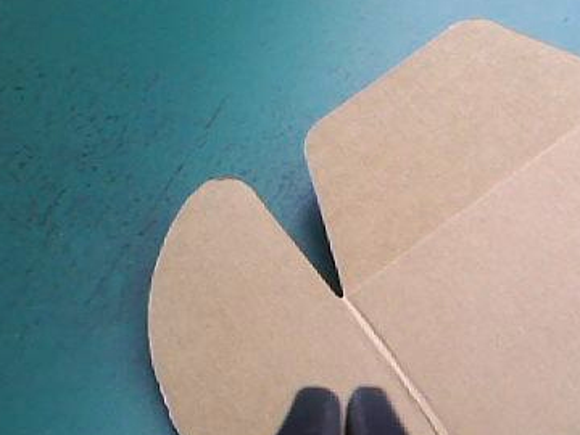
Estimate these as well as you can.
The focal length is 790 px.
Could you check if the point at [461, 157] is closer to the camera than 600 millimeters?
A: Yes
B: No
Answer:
A
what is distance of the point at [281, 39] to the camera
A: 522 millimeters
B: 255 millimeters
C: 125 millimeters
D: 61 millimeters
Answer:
A
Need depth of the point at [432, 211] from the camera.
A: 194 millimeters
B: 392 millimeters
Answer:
B
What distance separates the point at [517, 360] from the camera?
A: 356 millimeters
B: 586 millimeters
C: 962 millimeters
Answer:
A
